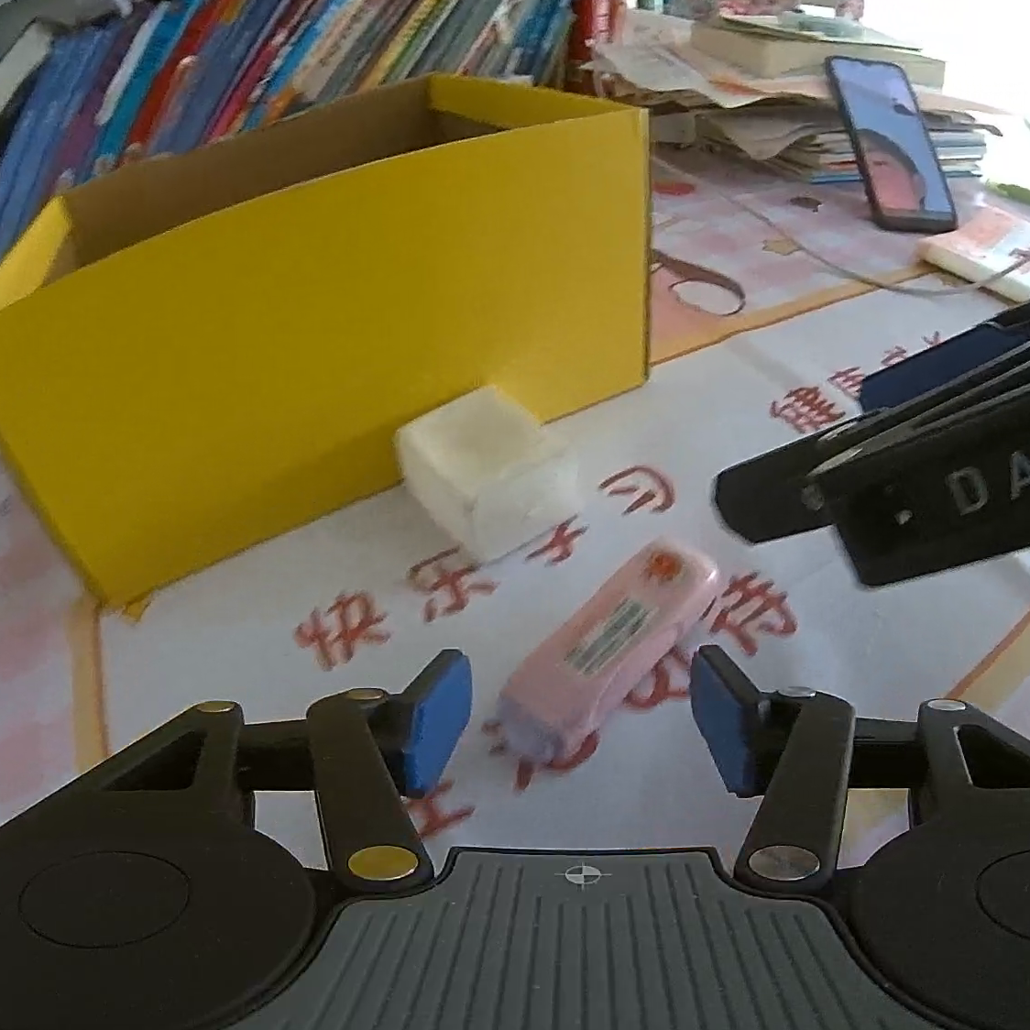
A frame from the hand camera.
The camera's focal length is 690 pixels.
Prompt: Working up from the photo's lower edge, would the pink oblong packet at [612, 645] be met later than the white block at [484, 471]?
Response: no

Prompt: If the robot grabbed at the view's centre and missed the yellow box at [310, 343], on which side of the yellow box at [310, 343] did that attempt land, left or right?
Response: right

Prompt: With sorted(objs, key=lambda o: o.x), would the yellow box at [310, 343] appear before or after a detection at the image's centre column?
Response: before

